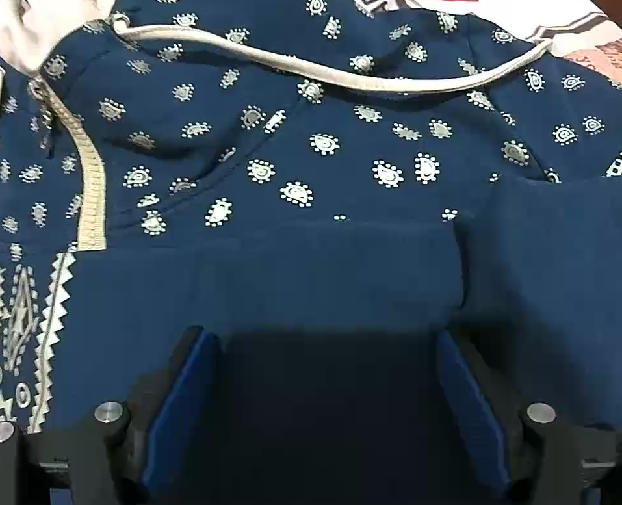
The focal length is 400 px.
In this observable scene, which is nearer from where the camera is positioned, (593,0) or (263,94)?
(263,94)

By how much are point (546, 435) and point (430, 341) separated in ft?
0.17

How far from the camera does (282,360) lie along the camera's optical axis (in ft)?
0.39

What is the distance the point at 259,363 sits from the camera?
4.70 inches

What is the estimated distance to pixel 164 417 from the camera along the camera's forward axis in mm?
77

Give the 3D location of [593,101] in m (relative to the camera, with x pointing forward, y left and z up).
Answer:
(0.142, -0.132, 0.069)

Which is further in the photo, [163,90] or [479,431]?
[163,90]

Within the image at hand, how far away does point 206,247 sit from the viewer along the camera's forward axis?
0.455 ft

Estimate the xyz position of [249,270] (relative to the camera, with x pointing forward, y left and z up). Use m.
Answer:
(0.130, 0.020, -0.006)

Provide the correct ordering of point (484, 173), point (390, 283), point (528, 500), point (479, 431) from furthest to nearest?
point (484, 173) → point (390, 283) → point (479, 431) → point (528, 500)

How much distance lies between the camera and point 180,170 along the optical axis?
15.1 centimetres

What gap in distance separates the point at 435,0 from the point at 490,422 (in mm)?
207

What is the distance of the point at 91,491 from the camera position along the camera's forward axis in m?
0.05

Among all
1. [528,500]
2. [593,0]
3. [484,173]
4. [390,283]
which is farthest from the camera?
[593,0]

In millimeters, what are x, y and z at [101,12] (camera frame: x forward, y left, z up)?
(150, 104, 116)

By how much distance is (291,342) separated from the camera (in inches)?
4.72

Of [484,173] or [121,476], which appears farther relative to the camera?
[484,173]

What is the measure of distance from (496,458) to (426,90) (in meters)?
0.14

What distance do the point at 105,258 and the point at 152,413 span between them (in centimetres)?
9.0

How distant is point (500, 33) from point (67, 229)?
0.729 ft

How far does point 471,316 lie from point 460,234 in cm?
2.7

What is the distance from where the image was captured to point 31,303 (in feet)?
0.48

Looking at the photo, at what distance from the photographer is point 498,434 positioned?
0.224 feet
